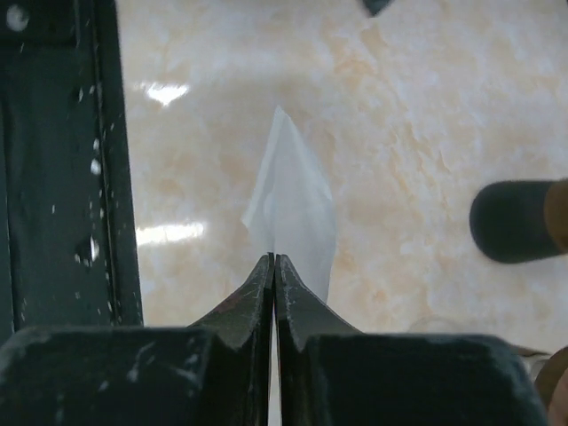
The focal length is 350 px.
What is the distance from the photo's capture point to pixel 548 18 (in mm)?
445

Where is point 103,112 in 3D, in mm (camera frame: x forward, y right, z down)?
(274, -144, -82)

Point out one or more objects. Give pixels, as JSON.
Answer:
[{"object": "folded white coffee filter", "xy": [293, 204]}]

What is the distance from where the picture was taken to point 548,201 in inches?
11.77

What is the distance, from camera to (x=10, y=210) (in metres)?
0.243

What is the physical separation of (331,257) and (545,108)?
0.345m

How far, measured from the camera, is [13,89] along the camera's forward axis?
0.253m

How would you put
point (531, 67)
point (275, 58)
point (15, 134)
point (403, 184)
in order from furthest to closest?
point (531, 67), point (403, 184), point (275, 58), point (15, 134)

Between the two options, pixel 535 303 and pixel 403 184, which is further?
pixel 535 303

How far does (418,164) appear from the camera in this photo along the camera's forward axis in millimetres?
358

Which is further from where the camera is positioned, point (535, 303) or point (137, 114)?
point (535, 303)

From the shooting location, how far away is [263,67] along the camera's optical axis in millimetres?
319

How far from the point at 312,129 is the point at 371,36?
127 mm

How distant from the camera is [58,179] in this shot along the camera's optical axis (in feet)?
0.843

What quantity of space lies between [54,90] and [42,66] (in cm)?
2.1

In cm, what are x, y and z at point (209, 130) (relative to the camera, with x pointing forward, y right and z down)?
(29.8, -6.3, -7.3)

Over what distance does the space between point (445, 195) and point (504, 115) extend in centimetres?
13.6

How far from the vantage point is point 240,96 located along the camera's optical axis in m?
0.310
